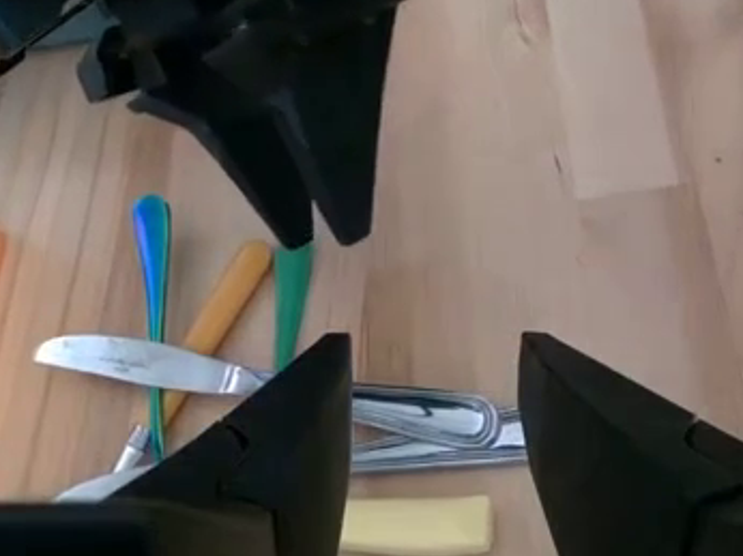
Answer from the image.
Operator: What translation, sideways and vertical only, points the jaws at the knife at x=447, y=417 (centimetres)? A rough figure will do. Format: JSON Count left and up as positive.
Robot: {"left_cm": -2, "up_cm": -9}
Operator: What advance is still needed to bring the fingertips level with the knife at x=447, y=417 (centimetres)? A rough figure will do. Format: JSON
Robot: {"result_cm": 13}
